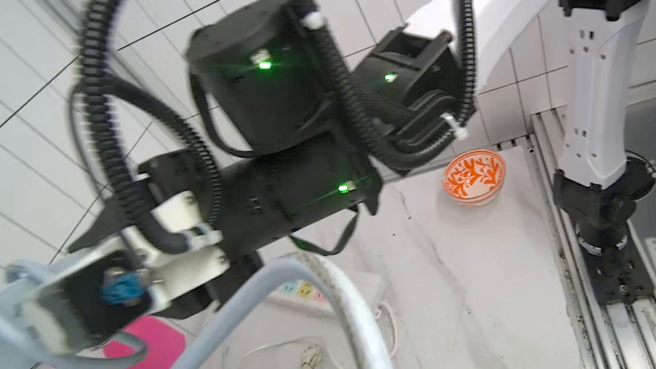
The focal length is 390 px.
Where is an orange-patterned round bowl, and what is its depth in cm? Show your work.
Position in the image: (474, 176)
Edges: (443, 177), (505, 177)
Size in pixels = 505 − 443 = 62 px
Physical size ≈ 10.8 cm
Distance = focal length × physical size ÷ size in pixels = 390 × 10.8 ÷ 62 = 67.9 cm
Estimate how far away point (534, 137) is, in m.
0.767
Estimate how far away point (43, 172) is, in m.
0.608
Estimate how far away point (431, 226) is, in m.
0.724
